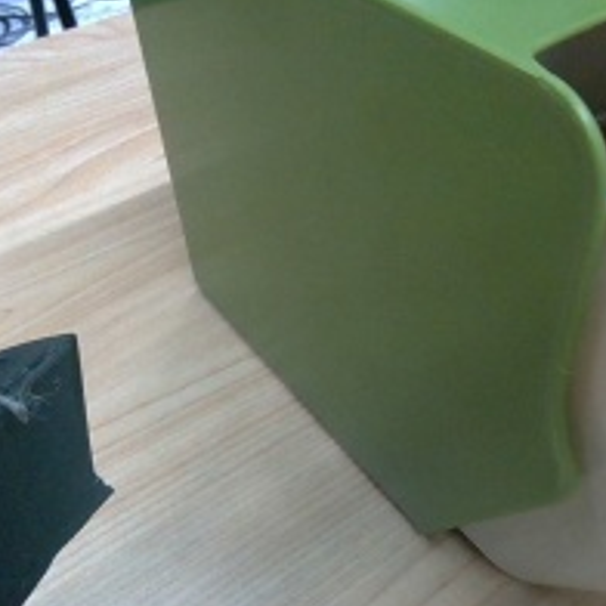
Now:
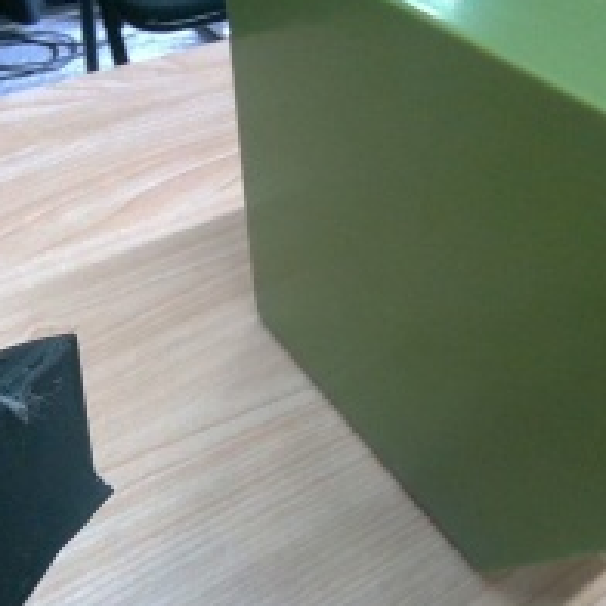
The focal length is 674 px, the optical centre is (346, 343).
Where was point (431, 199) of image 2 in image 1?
[331, 153]
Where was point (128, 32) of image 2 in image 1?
[80, 1]
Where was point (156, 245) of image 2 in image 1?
[92, 220]
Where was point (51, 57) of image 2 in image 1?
[3, 31]
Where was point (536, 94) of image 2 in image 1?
[411, 31]
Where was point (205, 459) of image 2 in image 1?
[145, 436]
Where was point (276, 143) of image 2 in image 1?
[186, 104]
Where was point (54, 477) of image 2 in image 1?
on the gripper
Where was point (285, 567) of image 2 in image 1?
[228, 540]
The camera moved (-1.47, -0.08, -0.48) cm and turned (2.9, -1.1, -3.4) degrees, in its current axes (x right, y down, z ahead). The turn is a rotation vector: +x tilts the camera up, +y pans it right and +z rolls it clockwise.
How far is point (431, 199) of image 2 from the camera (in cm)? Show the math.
In image 1: (331, 153)
Lens distortion: small
With the camera's turn undone = (331, 153) rotated by (-2.9, 1.1, 3.4) degrees = (354, 189)
Parallax in x = 354 − 431 = -77 px
Pixels from centre = 354 − 346 = 8 px
Depth = (focal length × move right − pixels from centre × move ahead) ÷ parallax = (674 × (-1.47) − 8 × (-0.48)) ÷ (-77) = (-990.78 − (-3.84)) ÷ (-77) = -986.94 ÷ (-77) = 12.8 cm
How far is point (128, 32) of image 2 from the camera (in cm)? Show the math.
In image 1: (80, 1)
Lens distortion: small
With the camera's turn undone = (80, 1) rotated by (-2.9, 1.1, 3.4) degrees = (120, 31)
Parallax in x = 120 − 128 = -8 px, too small to triangulate
Estimated depth ≈ 159.2 cm
